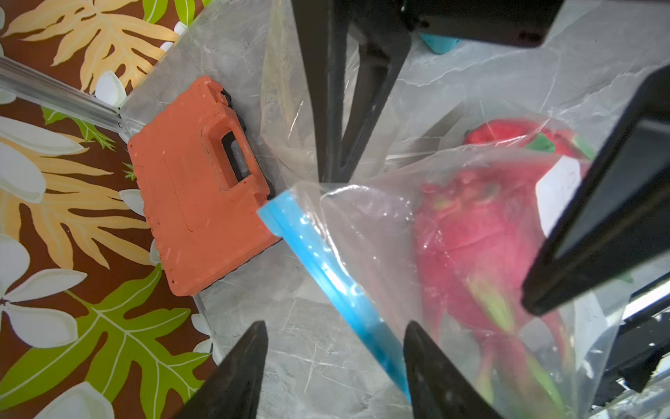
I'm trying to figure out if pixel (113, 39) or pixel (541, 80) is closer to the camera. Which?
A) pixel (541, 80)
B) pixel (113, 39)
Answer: A) pixel (541, 80)
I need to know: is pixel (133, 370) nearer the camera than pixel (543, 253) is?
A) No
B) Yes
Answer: A) No
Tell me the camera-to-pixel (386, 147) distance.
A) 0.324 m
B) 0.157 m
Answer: A) 0.324 m
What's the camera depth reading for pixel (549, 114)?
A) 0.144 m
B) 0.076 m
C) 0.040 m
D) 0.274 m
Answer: D) 0.274 m
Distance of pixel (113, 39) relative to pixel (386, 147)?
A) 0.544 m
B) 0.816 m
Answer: A) 0.544 m
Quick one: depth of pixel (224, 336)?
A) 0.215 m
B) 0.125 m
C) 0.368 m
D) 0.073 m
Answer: C) 0.368 m
